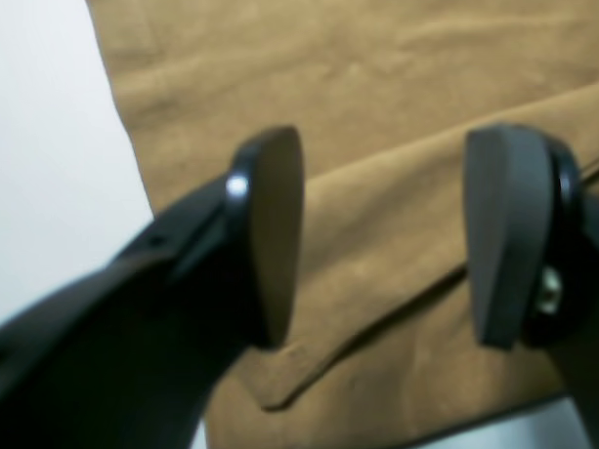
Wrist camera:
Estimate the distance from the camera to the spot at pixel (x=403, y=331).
19 centimetres
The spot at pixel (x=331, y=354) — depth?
19 centimetres
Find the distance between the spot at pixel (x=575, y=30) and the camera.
17 centimetres
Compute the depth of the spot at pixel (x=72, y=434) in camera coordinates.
7 centimetres
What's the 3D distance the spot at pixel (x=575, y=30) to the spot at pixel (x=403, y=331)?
13 centimetres
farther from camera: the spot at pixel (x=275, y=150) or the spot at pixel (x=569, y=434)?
the spot at pixel (x=569, y=434)
